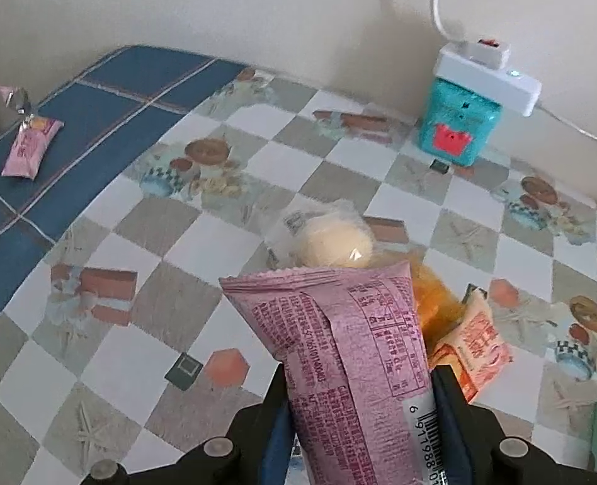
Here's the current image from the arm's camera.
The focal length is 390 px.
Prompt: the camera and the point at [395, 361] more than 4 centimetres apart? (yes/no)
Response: yes

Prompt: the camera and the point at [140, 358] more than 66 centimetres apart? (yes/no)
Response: no

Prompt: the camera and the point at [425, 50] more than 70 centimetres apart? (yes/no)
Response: no

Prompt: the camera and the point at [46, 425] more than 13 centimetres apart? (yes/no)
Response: yes

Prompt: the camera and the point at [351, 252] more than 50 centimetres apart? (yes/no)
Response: no

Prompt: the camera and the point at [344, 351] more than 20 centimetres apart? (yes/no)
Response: no

